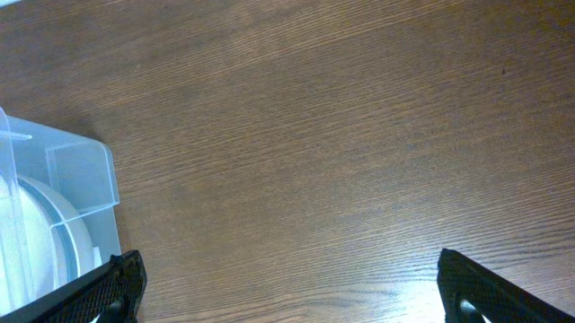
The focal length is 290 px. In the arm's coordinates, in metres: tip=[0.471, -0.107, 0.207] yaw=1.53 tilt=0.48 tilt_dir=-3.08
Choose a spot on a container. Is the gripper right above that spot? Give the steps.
Container: at (42, 147)
Spot straight below the gripper: (295, 203)
Offset right in the picture ≈ -0.287 m
Offset up in the picture ≈ 0.057 m
Picture right, in the arm's axes = (cos(yaw), sin(yaw)) = (cos(1.53), sin(1.53)) = (0.041, 0.999)
Picture up, in the arm's axes = (-sin(yaw), cos(yaw)) = (-0.999, 0.041)
Move = offset right · picture right + offset up · picture up = -0.287 · (0.041, 0.999) + 0.057 · (-0.999, 0.041) = (-0.069, -0.284) m
Goal = tip + move = (0.471, -0.107) + (-0.069, -0.284) = (0.402, -0.391) m
Length of the move = √((-0.069)² + (-0.284)²) = 0.292 m
Lined up (within 0.02 m)? 0.292 ≥ 0.02, so no
